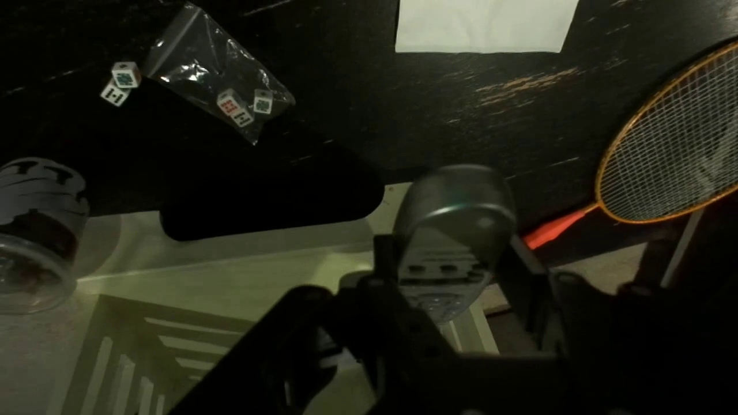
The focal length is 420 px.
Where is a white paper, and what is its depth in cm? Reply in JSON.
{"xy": [482, 26], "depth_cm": 38.2}
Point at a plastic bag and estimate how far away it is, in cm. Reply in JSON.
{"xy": [198, 64], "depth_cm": 37.1}
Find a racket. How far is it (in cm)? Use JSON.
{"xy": [667, 172], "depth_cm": 54.7}
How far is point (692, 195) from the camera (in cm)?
59.0
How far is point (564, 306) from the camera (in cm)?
10.6
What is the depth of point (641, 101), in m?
0.465
